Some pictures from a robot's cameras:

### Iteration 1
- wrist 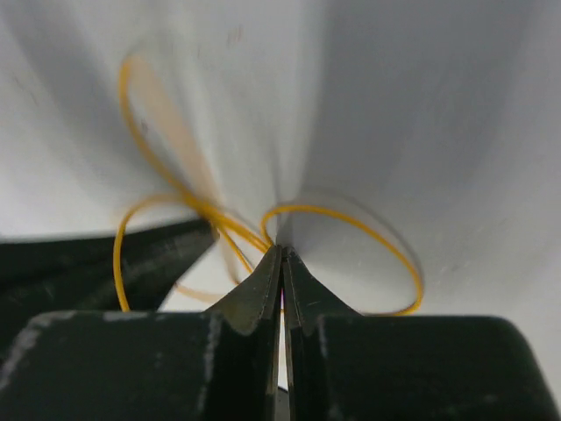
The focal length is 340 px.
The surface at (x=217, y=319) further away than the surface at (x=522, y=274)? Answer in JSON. {"value": false}
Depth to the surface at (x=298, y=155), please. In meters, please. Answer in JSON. {"value_m": 0.114}
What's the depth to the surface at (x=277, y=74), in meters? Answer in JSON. {"value_m": 0.097}

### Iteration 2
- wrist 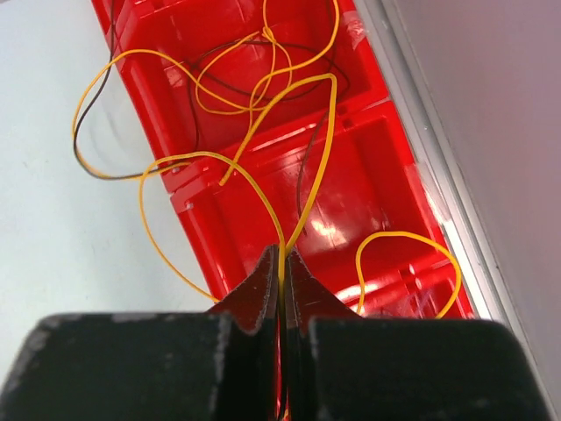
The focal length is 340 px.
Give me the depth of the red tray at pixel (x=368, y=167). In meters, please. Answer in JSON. {"value_m": 0.298}
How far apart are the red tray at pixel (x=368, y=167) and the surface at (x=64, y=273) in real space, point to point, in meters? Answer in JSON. {"value_m": 0.291}
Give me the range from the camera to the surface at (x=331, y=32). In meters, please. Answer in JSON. {"value_m": 0.249}
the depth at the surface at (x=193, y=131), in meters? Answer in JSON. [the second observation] {"value_m": 0.302}
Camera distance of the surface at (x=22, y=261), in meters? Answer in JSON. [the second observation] {"value_m": 0.310}
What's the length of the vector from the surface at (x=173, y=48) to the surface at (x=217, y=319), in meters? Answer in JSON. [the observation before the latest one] {"value_m": 0.099}
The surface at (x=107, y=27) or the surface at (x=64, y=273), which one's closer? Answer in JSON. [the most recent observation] {"value": "surface at (x=107, y=27)"}
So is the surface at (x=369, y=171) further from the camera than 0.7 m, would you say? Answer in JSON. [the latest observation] {"value": false}
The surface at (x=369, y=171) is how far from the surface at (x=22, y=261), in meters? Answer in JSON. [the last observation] {"value_m": 0.325}
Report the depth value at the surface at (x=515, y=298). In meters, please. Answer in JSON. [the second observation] {"value_m": 0.347}
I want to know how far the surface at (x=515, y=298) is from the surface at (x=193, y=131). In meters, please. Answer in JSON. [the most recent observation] {"value_m": 0.358}
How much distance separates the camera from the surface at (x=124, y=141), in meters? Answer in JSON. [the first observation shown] {"value_m": 0.151}
